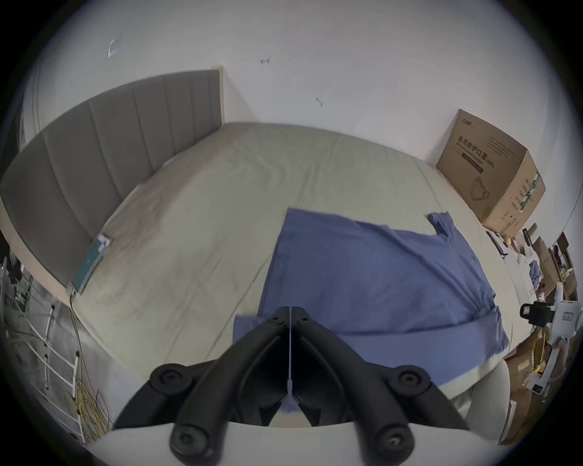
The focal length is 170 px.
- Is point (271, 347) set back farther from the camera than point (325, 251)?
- No
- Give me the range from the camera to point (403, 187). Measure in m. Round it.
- Approximately 0.53 m
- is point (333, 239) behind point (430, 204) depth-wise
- No
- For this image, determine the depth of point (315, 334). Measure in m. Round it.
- Approximately 0.07 m
